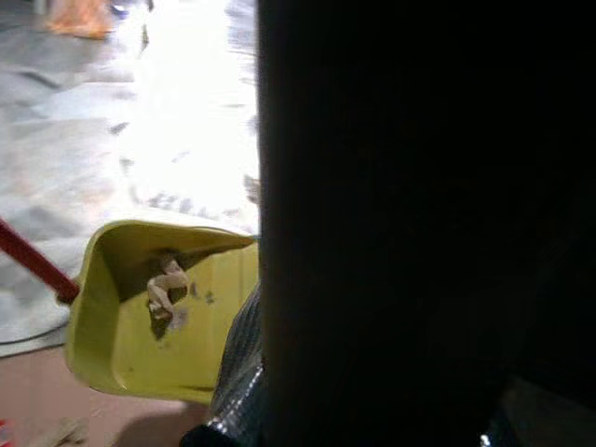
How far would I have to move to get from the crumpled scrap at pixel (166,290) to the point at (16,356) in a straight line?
41.4 centimeters
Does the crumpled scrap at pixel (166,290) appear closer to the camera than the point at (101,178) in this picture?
Yes
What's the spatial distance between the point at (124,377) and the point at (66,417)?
Around 26.0 centimeters.
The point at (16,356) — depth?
About 78.8 centimeters from the camera.
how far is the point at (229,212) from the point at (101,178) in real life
42.2 centimeters
